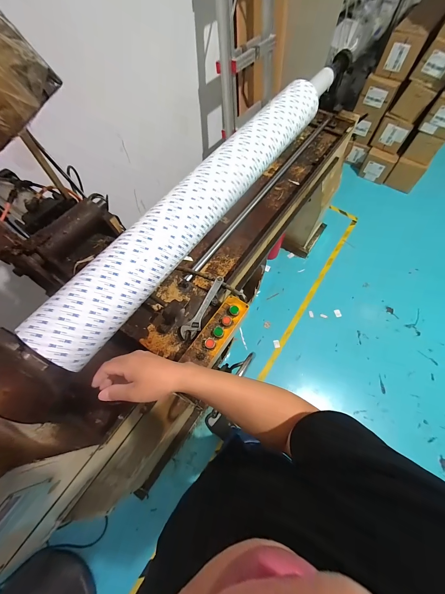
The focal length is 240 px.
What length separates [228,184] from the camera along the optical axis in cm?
70.6

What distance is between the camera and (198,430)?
133.5cm

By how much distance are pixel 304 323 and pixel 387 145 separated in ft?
5.454

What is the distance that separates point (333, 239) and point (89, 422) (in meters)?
1.911

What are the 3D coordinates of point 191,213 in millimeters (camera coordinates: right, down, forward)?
(-83, -222, 640)

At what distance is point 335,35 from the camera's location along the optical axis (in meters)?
1.743

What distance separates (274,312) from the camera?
5.318 ft

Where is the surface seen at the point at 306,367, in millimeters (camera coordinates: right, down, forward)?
(515, 433, 1471)

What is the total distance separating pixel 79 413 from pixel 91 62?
1.477 metres

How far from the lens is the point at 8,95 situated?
477 mm

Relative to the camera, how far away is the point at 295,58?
1.886 metres

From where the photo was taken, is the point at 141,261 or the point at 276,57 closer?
the point at 141,261

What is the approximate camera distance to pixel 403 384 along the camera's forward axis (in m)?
1.432

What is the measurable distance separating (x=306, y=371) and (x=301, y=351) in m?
0.119

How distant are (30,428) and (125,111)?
149.6 cm

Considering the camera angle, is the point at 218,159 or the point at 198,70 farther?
the point at 198,70

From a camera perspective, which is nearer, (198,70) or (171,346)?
(171,346)

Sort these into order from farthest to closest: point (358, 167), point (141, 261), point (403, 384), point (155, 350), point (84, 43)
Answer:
point (358, 167)
point (403, 384)
point (84, 43)
point (155, 350)
point (141, 261)

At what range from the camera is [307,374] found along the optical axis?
145.3 centimetres

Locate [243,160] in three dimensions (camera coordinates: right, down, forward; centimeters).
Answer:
(6.4, -41.0, 72.2)

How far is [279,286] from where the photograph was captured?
1.701 m

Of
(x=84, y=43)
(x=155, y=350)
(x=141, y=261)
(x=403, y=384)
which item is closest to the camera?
(x=141, y=261)

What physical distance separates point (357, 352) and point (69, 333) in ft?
5.134
